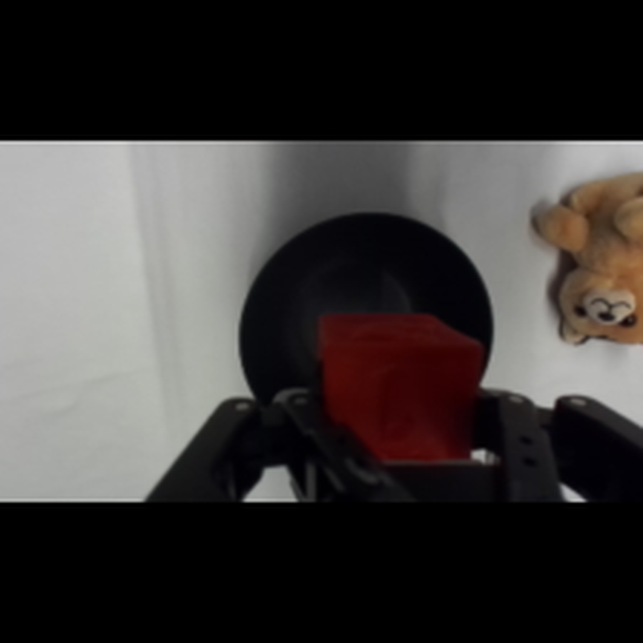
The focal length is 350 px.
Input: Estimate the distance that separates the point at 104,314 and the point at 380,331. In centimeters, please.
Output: ~26.0 cm
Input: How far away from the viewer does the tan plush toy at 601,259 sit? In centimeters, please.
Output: ~24.7 cm
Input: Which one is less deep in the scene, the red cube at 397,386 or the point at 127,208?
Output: the red cube at 397,386
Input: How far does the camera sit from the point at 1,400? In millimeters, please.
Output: ~309 mm
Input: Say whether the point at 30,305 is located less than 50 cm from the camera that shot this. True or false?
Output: true
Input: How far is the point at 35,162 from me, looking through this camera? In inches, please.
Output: ~10.3 in
